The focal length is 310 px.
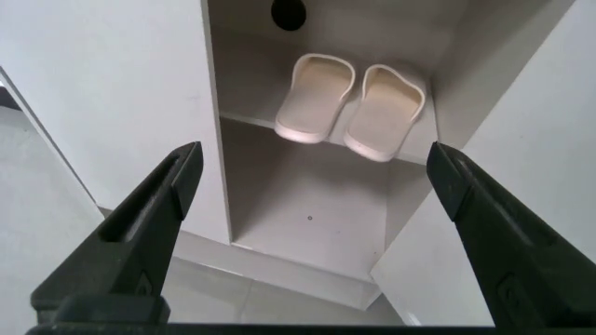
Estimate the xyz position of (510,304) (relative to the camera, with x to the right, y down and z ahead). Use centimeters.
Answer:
(5.7, 3.7, 7.9)

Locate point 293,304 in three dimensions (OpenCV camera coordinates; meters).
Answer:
(-0.003, 0.283, 0.621)

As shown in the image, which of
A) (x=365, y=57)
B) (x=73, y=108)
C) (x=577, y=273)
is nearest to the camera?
(x=577, y=273)

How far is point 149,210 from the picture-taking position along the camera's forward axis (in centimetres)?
8.7

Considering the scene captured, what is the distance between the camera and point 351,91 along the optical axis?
44.5 centimetres

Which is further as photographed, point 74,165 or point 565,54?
point 74,165

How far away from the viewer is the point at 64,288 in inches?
2.56

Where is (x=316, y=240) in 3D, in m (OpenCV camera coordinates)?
(0.037, 0.133, 0.548)

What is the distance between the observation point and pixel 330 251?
1.761 feet

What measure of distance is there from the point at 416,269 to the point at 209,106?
1.098 ft

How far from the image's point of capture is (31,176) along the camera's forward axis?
746mm

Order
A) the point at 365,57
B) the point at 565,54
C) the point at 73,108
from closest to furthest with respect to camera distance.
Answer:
the point at 565,54 → the point at 73,108 → the point at 365,57

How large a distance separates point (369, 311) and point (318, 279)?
0.12 m

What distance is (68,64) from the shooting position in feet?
1.05

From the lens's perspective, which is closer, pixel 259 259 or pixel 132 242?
pixel 132 242

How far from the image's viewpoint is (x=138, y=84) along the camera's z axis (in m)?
0.32

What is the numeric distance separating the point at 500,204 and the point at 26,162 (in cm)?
101.1

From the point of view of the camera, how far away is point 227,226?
48.0cm

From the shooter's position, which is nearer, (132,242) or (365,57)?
(132,242)

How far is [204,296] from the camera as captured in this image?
2.014ft

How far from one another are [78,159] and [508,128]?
0.54 metres

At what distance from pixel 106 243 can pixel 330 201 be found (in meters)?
0.54

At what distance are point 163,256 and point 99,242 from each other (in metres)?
0.02
